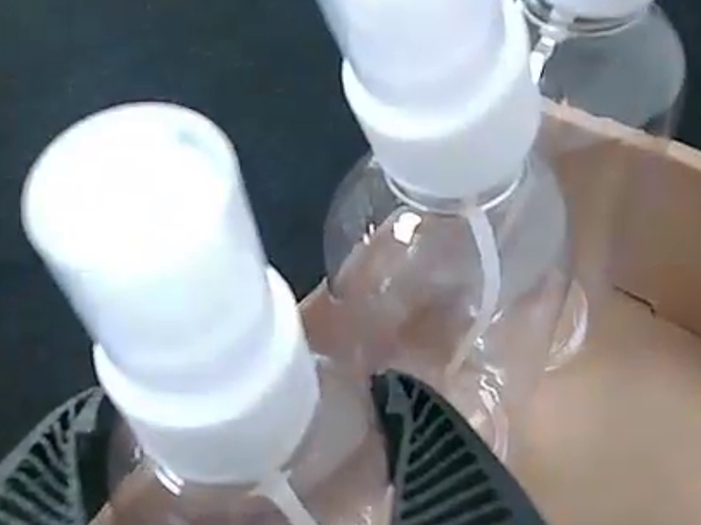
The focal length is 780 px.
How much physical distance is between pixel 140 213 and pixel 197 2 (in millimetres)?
291

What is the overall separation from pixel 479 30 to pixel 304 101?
0.207 meters

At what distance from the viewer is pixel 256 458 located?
95 mm

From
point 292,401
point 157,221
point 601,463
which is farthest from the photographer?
point 601,463

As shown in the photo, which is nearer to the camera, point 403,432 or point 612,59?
point 403,432

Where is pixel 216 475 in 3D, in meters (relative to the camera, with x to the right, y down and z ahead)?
(-0.017, 0.027, 0.096)

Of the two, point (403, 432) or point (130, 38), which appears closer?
point (403, 432)

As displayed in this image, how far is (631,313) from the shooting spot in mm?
222

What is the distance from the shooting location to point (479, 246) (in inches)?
5.00

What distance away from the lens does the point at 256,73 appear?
1.009 feet

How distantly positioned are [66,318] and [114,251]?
0.608 feet

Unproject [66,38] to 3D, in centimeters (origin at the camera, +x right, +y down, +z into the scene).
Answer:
(-12.1, -9.5, 33.2)

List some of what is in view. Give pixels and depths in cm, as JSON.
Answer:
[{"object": "gripped bottle", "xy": [201, 467], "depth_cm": 9.4}]

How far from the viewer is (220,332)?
0.266 ft

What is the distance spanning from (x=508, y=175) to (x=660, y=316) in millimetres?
124

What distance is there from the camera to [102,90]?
310mm

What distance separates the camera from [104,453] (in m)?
0.105

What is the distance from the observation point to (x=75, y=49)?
1.073 ft
